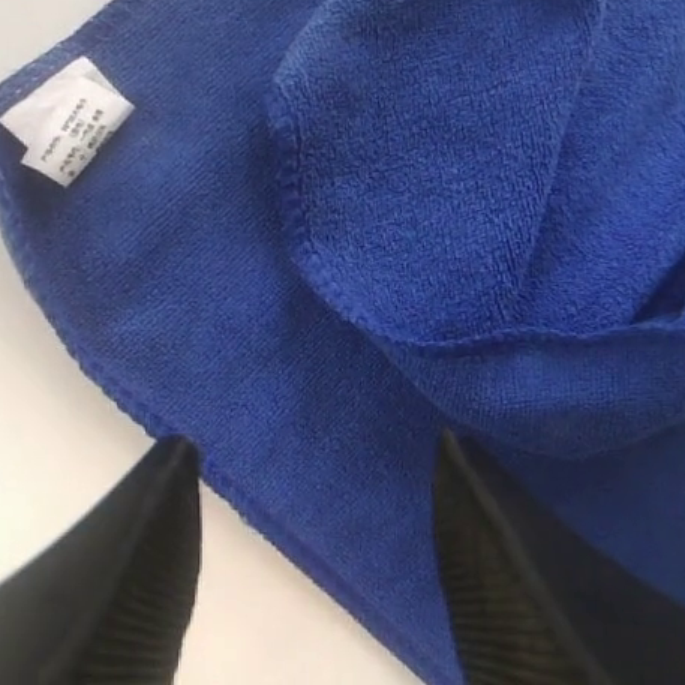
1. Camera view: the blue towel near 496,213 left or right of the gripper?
right
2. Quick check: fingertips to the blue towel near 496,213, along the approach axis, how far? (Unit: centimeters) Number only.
9.0
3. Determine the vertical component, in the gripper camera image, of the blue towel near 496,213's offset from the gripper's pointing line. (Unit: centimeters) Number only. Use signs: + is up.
2.3
